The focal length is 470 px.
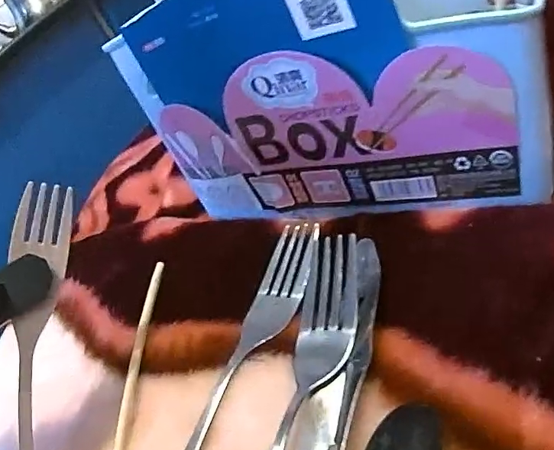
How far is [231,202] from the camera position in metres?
0.25

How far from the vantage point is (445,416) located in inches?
4.69

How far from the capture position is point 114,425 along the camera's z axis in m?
0.19

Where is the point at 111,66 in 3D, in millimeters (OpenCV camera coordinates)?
(-257, -251, 658)

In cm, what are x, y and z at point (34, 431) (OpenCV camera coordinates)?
(-14.3, 10.0, 22.1)

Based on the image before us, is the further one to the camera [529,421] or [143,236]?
[143,236]

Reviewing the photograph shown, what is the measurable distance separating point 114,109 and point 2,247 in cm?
25.8

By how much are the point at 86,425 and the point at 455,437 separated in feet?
0.56

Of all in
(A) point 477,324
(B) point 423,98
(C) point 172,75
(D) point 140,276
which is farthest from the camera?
(D) point 140,276

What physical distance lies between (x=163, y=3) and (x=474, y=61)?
12.1 centimetres

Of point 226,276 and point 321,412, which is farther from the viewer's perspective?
point 226,276

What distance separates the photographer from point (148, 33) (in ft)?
0.62

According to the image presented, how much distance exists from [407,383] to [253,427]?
56 mm

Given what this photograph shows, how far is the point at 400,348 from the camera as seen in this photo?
143mm

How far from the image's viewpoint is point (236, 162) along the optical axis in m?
0.22

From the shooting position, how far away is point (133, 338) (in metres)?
0.22

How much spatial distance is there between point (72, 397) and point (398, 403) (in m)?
0.17

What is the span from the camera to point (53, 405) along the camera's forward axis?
22.5 cm

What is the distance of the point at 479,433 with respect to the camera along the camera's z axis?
0.11m

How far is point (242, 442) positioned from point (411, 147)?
4.89 inches

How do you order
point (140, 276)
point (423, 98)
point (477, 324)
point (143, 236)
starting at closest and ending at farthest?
point (477, 324) < point (423, 98) < point (140, 276) < point (143, 236)

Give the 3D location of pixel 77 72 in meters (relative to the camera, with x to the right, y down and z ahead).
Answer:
(-0.301, -0.241, 0.632)

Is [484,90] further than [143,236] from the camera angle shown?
No
